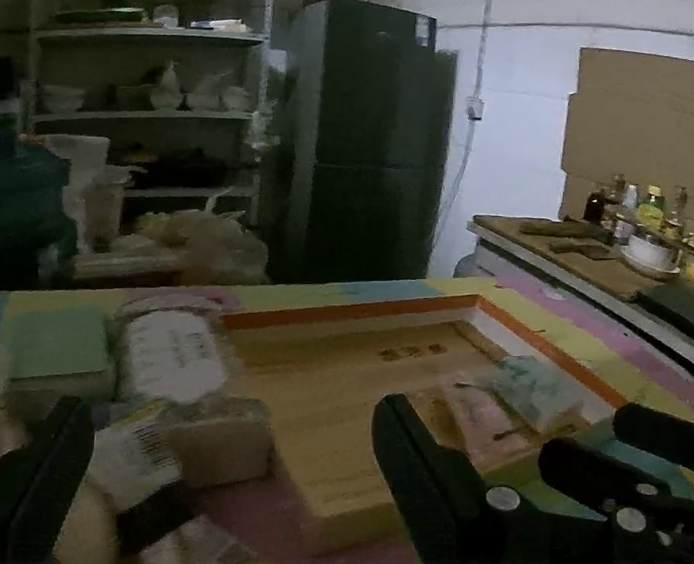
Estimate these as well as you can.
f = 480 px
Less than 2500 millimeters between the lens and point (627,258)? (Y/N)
Y

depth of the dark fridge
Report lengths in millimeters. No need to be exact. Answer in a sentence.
I'd say 2033 millimeters.

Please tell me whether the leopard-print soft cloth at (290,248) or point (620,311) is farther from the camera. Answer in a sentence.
This image doesn't seem to have a leopard-print soft cloth in it.

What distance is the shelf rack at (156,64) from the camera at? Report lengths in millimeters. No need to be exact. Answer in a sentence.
It's about 1878 millimeters away.

